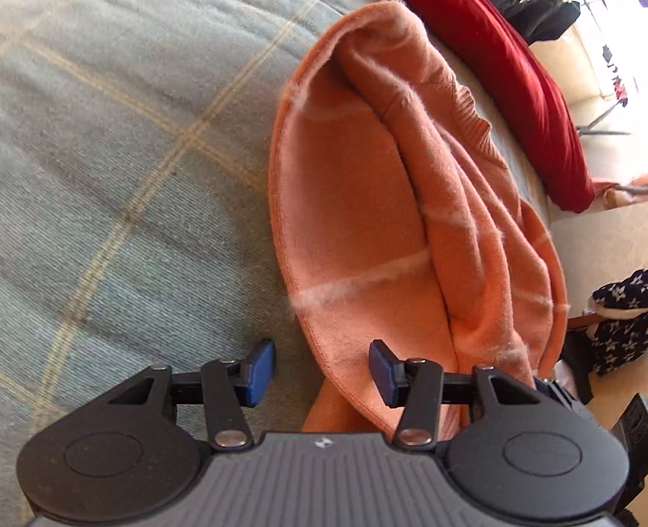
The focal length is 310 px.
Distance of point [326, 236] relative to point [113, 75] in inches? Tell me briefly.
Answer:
My estimate is 6.1 inches.
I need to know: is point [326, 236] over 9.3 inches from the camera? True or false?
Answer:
false
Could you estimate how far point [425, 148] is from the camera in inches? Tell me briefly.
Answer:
About 7.5 inches.
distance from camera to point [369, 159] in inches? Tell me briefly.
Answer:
About 7.3 inches from the camera.
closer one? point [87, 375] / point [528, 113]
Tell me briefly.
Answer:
Point [87, 375] is nearer the lens.
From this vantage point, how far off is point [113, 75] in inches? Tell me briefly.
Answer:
Close to 4.8 inches.
